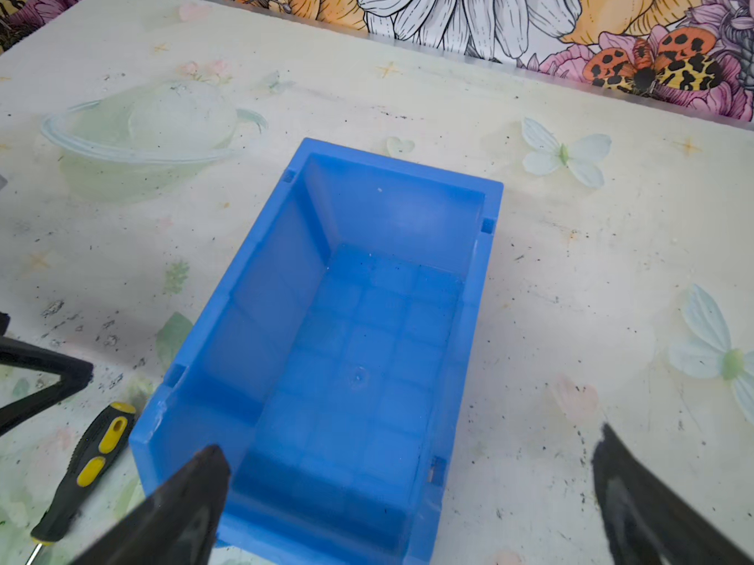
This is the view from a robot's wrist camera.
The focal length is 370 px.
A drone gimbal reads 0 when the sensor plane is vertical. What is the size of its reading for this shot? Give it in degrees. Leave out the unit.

64

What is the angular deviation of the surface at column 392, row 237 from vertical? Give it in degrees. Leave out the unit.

2

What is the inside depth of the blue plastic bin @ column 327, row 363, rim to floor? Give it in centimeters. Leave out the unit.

11.1

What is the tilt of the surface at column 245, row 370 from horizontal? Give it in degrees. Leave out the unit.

89

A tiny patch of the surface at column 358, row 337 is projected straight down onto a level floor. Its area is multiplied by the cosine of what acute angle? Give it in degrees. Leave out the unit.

2

